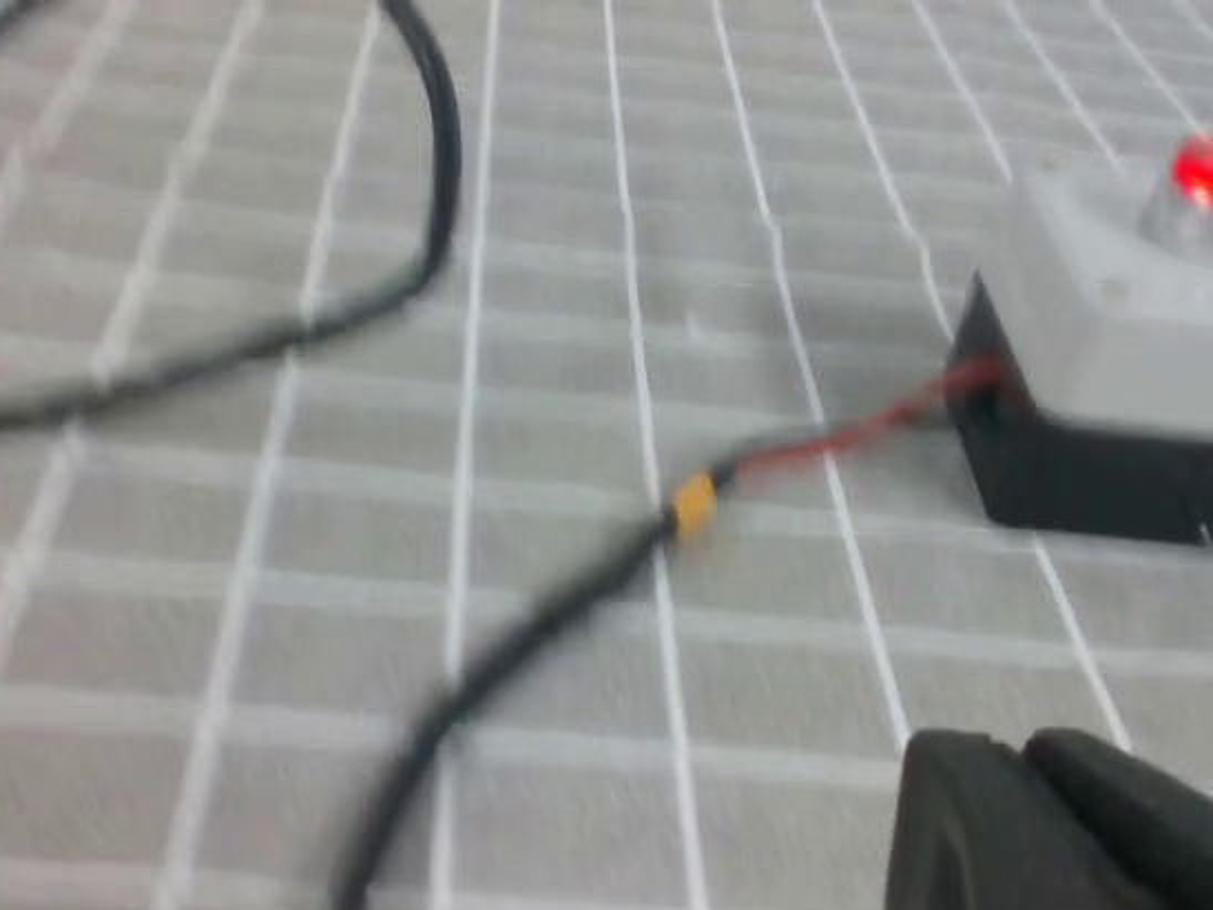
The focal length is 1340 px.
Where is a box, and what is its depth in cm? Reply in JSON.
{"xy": [1092, 300], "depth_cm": 30.0}
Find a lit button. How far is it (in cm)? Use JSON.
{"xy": [1194, 173], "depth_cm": 30.8}
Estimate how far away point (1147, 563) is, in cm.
33.7
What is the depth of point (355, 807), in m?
0.26
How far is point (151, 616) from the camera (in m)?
0.30
